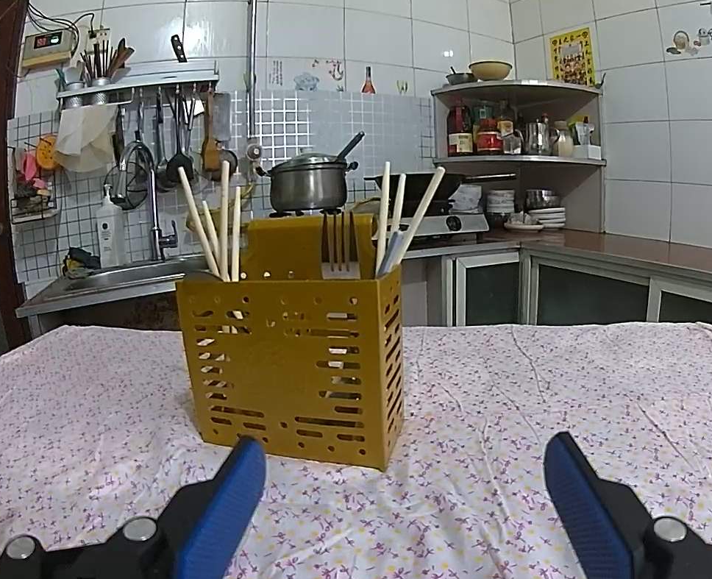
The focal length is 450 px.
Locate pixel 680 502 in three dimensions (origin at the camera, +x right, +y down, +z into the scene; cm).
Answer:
(19.7, 13.0, 20.2)

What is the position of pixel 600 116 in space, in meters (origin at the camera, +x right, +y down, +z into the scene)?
(1.050, -0.782, 1.678)

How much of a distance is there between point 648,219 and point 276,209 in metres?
1.440

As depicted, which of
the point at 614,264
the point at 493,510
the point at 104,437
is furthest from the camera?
the point at 614,264

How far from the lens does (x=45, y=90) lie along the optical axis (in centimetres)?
125.8

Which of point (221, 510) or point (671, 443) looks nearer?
point (221, 510)

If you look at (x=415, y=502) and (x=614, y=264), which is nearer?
(x=415, y=502)

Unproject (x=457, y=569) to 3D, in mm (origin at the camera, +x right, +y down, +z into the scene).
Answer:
(49, 142, 195)

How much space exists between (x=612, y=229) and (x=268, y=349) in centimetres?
187.1

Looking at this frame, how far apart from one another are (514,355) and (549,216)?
1600 mm

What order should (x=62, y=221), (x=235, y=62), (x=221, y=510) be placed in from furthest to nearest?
(x=235, y=62)
(x=62, y=221)
(x=221, y=510)

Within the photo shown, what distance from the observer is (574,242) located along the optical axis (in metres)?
1.462

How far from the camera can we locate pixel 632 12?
139.0 centimetres

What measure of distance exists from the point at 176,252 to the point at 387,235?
1.326m

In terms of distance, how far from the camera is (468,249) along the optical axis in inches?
55.42

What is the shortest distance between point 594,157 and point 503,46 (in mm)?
839

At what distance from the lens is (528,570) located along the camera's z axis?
184 mm

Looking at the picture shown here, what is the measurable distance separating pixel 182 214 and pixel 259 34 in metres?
0.769

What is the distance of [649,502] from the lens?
211 millimetres

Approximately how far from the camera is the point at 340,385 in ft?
0.958

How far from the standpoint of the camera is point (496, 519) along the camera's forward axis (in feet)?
0.746

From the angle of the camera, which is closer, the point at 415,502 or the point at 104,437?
the point at 415,502

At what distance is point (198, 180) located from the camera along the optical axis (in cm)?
153.1
